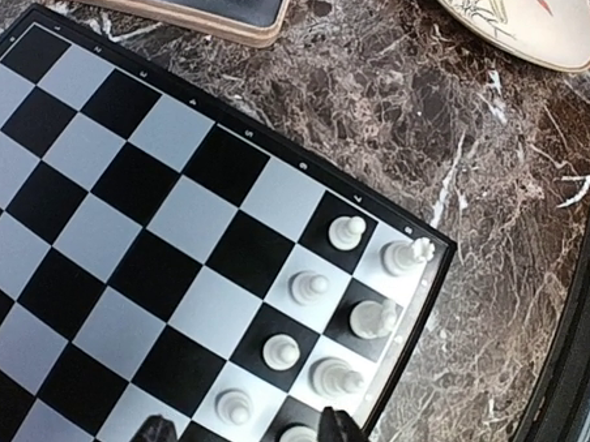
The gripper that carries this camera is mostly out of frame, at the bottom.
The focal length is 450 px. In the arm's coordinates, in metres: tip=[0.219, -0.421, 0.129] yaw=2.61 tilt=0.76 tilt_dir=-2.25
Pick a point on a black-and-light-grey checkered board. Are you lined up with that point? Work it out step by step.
Black-and-light-grey checkered board: at (68, 273)
Where the gripper would land if lowered vertically: (217, 390)
Gap right in the image ≈ -0.068 m
Gap up in the image ≈ 0.051 m
Image right, in the arm's axes = (cos(yaw), sin(yaw)) = (cos(2.61), sin(2.61)) = (-0.862, 0.507)
Image up, in the arm's axes = (-sin(yaw), cos(yaw)) = (-0.507, -0.862)
Move = gap right × image right + gap up × image up = -0.068 × (-0.862, 0.507) + 0.051 × (-0.507, -0.862) = (0.033, -0.078) m
New position = tip + move = (0.219, -0.421) + (0.033, -0.078) = (0.252, -0.499) m
Distance to move = √(0.033² + (-0.078)²) = 0.085 m
Lined up (within 0.02 m)? 0.085 ≥ 0.02, so no
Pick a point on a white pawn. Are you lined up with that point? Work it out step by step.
White pawn: at (403, 258)
Where the gripper would land if lowered vertically: (217, 390)
Gap right in the image ≈ 0.088 m
Gap up in the image ≈ 0.058 m
Image right, in the arm's axes = (cos(yaw), sin(yaw)) = (cos(2.61), sin(2.61)) = (-0.862, 0.507)
Image up, in the arm's axes = (-sin(yaw), cos(yaw)) = (-0.507, -0.862)
Move = gap right × image right + gap up × image up = 0.088 × (-0.862, 0.507) + 0.058 × (-0.507, -0.862) = (-0.105, -0.005) m
New position = tip + move = (0.219, -0.421) + (-0.105, -0.005) = (0.114, -0.426) m
Distance to move = √((-0.105)² + (-0.005)²) = 0.105 m
Lined up (within 0.02 m)? 0.105 ≥ 0.02, so no
